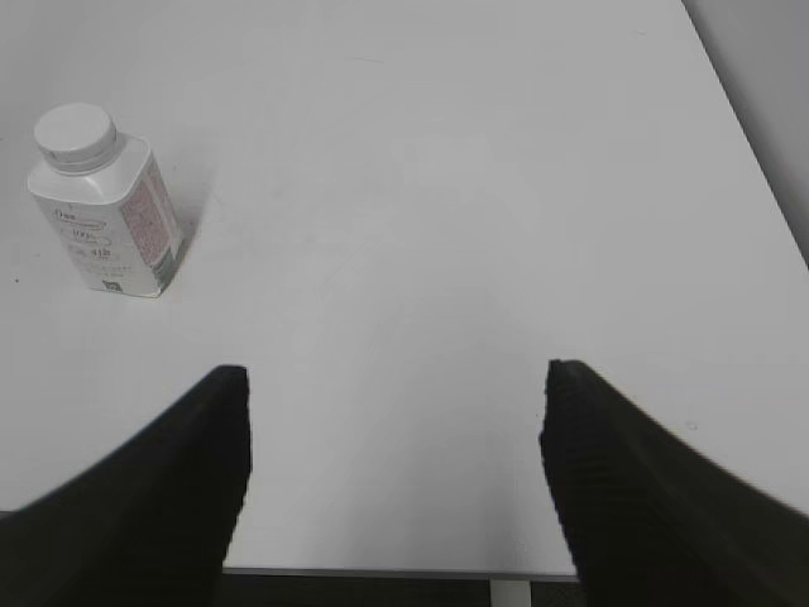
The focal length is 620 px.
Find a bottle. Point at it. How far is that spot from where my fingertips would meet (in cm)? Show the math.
Where the fingertips would meet: at (401, 410), depth ≈ 12.1 cm
Bottle: at (111, 228), depth ≈ 36.1 cm
Ahead = object depth − fingertip depth = 36.1 − 12.1 = 24.0 cm
Right of the fingertips ≈ -17.0 cm
Down from the fingertips ≈ -5.6 cm
Total distance = √(ahead² + right² + down²) = √(24.0² + (-17.0)² + (-5.6)²) = 29.9 cm
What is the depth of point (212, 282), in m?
0.425
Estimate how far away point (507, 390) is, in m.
0.388
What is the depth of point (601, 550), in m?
0.096
